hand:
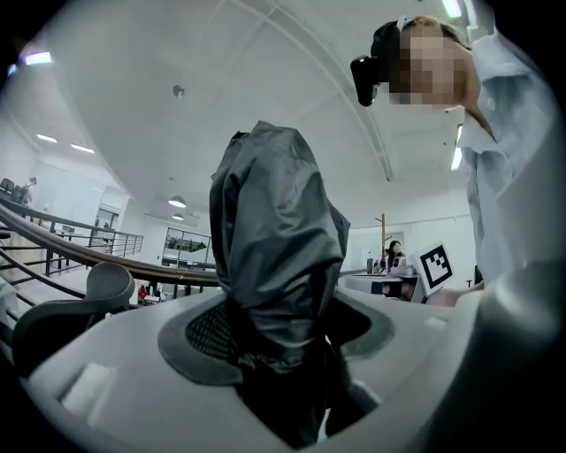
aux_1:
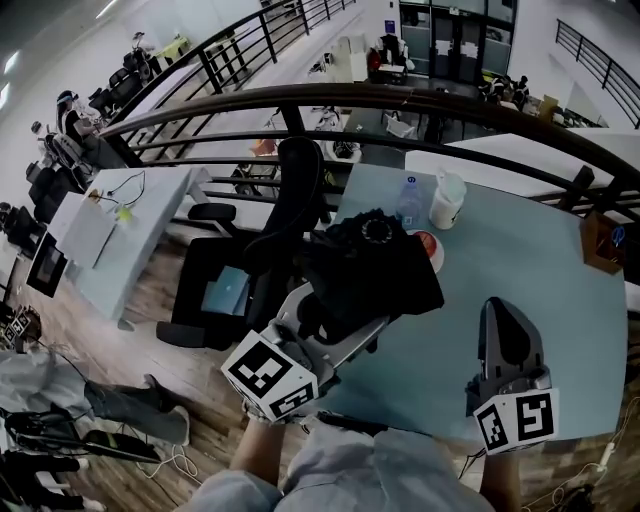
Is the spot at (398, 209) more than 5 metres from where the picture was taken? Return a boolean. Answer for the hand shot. false
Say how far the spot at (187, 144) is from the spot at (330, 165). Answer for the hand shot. Looks like 3.86 metres.
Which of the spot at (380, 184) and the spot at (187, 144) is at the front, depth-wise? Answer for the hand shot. The spot at (187, 144) is closer to the camera.
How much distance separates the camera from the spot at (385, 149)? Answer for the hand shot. 2.22 metres.
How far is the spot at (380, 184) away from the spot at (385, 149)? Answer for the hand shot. Straight line: 1.40 metres.
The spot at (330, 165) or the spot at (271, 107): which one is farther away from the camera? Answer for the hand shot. The spot at (330, 165) is more distant.
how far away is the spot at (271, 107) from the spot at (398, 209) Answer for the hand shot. Roughly 3.93 metres in a straight line.
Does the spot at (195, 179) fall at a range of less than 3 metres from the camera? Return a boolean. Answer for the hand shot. false
